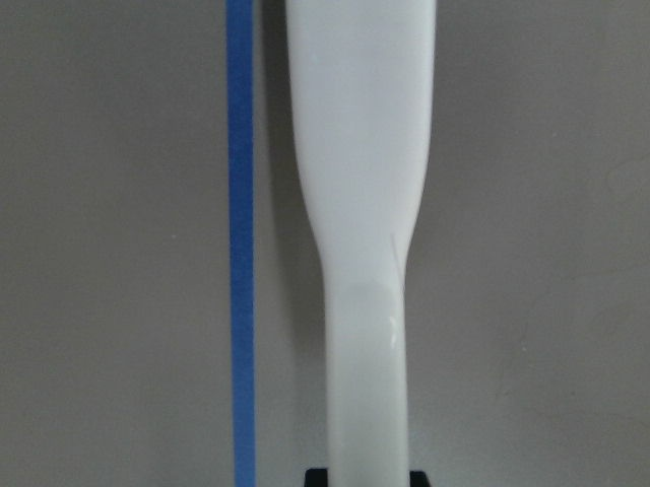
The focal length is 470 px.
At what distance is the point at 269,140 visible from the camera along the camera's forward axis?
0.617 ft

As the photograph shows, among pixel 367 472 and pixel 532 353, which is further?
pixel 532 353

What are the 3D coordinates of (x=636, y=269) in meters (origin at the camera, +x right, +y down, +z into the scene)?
(0.138, 0.012, 0.209)

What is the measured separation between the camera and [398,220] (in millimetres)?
145

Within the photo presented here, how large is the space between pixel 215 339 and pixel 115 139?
9.3 centimetres

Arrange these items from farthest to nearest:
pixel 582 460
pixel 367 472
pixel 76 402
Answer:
pixel 582 460 > pixel 76 402 > pixel 367 472

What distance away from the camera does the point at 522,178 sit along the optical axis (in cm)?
19.7

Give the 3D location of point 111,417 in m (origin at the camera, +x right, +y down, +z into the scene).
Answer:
(-0.098, 0.080, 0.214)

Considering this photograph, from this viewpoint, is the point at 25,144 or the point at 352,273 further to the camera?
the point at 25,144

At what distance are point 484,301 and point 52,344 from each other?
0.19 meters

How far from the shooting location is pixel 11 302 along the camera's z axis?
0.20 meters

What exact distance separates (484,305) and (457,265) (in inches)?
0.92

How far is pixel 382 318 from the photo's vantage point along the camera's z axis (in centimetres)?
14.1

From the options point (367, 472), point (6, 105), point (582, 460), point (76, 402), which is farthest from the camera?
point (582, 460)

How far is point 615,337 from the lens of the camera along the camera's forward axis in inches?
8.53

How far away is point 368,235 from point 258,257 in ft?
0.23

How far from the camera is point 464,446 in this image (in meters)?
0.23

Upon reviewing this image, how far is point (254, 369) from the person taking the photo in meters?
0.21

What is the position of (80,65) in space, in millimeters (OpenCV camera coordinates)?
(-93, -67, 178)

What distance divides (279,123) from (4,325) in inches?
5.77

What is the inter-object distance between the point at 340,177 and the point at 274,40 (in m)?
0.07

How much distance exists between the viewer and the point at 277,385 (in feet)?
0.70
